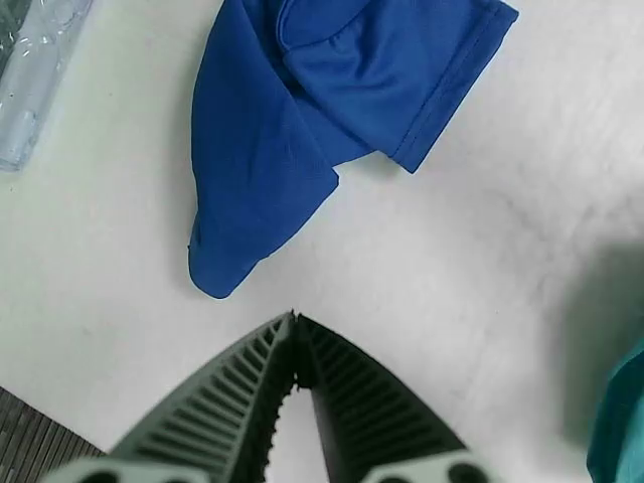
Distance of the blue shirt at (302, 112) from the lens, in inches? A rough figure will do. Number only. 10
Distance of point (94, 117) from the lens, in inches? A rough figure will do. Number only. 13
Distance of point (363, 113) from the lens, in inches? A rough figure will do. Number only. 10
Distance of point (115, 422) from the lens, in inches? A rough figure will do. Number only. 13
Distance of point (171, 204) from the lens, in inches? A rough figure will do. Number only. 12
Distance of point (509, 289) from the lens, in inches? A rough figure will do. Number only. 11
